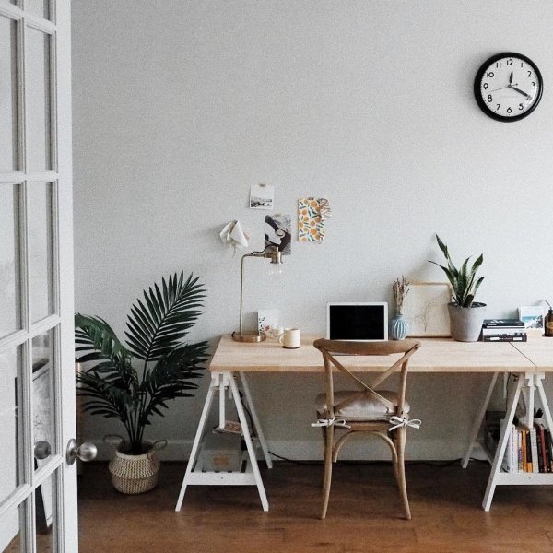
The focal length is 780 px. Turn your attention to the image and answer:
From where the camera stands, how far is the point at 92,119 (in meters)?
3.85

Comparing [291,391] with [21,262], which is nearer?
[21,262]

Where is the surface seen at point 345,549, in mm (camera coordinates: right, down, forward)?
(273, 1086, 3109)

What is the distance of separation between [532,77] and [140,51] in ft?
6.27

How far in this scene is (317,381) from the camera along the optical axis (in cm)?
402

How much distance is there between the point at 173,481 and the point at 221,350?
719mm

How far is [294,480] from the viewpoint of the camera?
3807 millimetres

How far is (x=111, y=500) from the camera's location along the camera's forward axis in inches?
141

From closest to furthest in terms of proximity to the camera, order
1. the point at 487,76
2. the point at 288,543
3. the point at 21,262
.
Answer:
the point at 21,262 → the point at 288,543 → the point at 487,76

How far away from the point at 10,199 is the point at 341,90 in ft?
8.65

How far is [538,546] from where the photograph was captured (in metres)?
3.13

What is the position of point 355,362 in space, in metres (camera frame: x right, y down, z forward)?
(0.34, 0.38, 3.41)

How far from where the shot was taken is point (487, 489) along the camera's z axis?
11.4ft

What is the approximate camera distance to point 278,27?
379 centimetres

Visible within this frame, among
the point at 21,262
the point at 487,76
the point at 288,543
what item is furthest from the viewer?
the point at 487,76

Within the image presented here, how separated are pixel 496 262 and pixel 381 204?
652 millimetres

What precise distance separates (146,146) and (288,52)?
83 centimetres

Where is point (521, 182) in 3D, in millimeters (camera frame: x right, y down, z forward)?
(1218, -466, 3895)

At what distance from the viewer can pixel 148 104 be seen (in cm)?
383

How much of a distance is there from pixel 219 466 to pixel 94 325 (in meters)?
0.87

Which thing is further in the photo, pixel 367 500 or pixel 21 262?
pixel 367 500

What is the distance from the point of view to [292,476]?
12.7ft

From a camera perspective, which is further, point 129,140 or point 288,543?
point 129,140
